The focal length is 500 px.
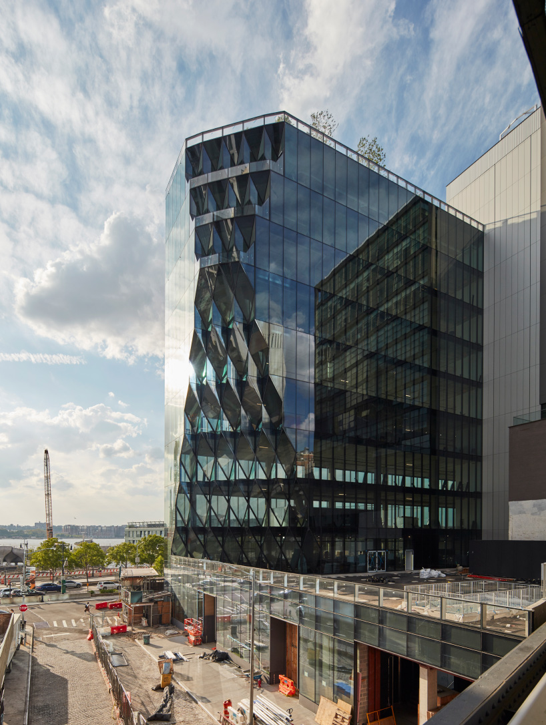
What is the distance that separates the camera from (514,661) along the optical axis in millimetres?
5055

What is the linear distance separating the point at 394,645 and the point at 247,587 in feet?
50.4

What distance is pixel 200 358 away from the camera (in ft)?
160

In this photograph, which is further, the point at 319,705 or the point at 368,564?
the point at 368,564

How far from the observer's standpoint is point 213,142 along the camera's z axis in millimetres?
48531

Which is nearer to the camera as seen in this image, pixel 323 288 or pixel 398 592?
pixel 398 592

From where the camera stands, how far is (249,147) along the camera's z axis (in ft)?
152

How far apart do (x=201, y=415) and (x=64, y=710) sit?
83.5 ft

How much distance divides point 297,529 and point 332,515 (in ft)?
11.5

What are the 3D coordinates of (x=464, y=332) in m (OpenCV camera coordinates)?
(21.81, -3.45, 56.81)

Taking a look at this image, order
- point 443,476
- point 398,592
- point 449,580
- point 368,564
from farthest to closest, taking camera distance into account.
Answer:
1. point 443,476
2. point 368,564
3. point 449,580
4. point 398,592

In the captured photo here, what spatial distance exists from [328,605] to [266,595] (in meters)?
7.31

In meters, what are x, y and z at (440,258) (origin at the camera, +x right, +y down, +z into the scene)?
(18.60, -11.50, 55.38)

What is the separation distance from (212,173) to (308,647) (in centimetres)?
4079

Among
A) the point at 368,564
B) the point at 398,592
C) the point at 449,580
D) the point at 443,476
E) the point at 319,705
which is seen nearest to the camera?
the point at 398,592

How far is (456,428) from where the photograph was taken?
5475 centimetres

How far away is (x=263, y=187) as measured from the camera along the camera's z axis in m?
45.1

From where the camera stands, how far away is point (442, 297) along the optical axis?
181 feet

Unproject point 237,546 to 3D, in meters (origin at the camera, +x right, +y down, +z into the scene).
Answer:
(-3.08, 16.14, 43.88)

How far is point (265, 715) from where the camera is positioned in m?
25.5

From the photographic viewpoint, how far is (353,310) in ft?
158

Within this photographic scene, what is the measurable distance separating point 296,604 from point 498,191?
50.0 metres

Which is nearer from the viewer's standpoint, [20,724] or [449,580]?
[20,724]
